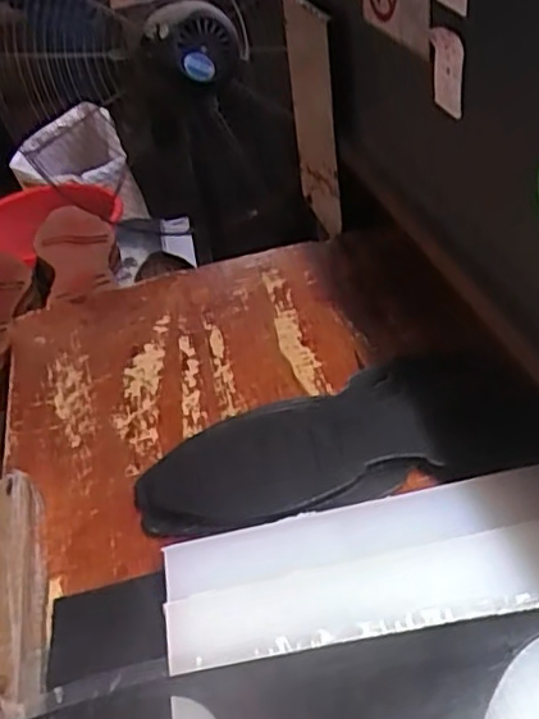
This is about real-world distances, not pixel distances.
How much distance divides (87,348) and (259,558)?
357 mm

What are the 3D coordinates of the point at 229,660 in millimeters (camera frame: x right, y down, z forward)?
(-23, 171, 416)

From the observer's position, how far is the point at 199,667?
1.361 feet

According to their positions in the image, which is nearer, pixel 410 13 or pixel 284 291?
pixel 410 13

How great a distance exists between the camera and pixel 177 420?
64.4 cm

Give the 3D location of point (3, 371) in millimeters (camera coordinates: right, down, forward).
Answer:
(-321, 15, 881)

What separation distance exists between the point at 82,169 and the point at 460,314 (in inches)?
67.53

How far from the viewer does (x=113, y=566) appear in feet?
1.752

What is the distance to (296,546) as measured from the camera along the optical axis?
0.480 meters

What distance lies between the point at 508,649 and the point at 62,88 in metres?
1.498

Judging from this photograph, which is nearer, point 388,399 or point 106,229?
point 388,399

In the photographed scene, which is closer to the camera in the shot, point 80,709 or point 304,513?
point 80,709

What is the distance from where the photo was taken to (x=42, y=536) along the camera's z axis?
1.857ft

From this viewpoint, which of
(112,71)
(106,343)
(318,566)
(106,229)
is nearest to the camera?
(318,566)

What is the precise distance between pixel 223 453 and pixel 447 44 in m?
0.348

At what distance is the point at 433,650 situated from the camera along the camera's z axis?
0.405 meters

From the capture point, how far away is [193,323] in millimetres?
753

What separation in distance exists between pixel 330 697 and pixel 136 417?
329mm

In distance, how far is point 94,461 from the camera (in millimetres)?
625

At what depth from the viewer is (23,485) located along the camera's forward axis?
582mm

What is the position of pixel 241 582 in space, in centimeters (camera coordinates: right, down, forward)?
(-1.8, 14.0, 45.8)

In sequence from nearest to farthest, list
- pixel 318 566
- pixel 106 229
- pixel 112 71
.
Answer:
pixel 318 566
pixel 106 229
pixel 112 71

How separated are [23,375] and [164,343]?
14.6 cm
